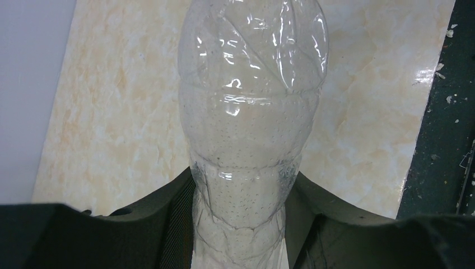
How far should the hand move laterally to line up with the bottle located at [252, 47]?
right: 0.4 centimeters
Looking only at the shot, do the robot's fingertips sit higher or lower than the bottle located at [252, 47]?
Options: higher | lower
lower
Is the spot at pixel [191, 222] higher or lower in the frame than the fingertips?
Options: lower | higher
lower
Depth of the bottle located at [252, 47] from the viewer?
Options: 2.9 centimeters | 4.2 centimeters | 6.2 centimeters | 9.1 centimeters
9.1 centimeters
